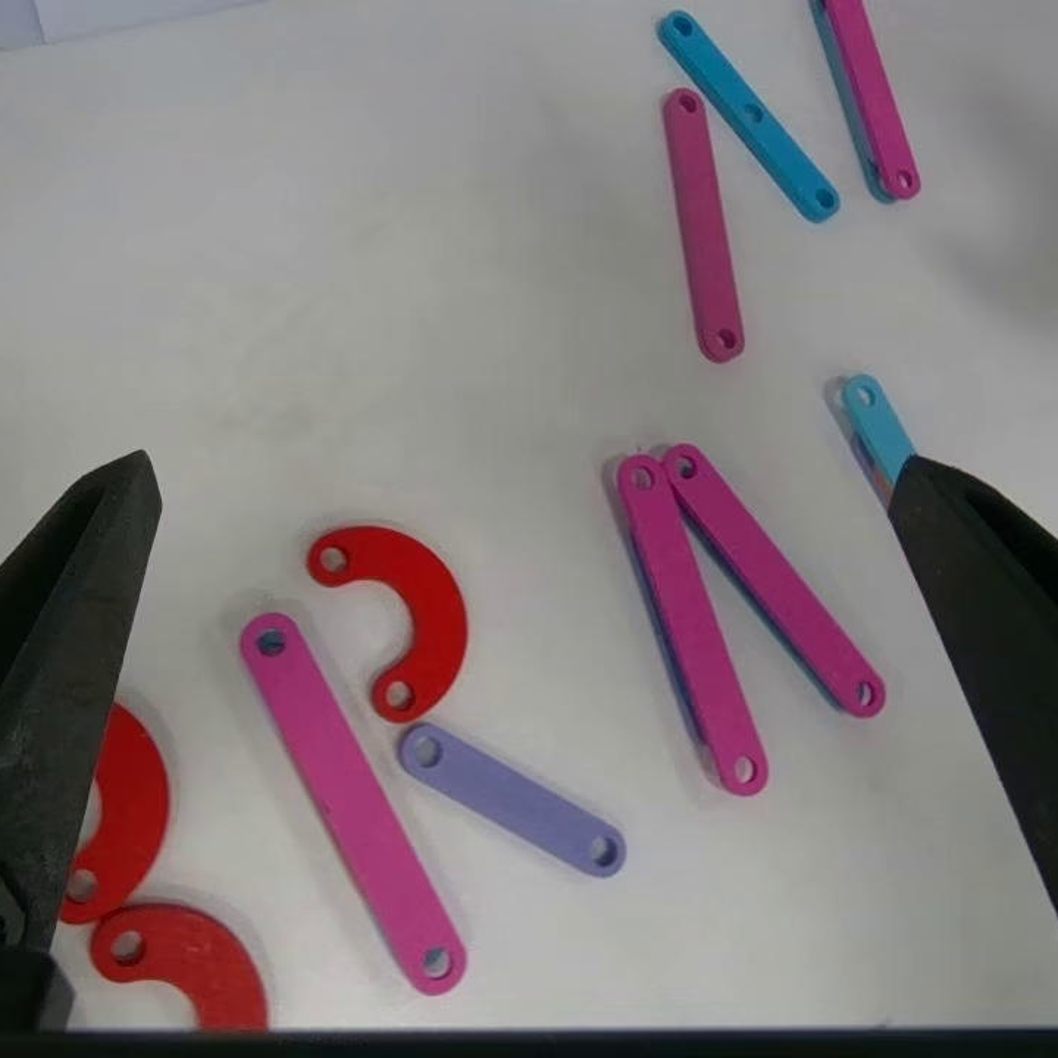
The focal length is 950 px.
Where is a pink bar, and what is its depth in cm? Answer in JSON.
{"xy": [322, 747], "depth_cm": 29.7}
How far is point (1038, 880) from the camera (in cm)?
37.3
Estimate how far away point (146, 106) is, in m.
0.349
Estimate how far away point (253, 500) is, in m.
0.322
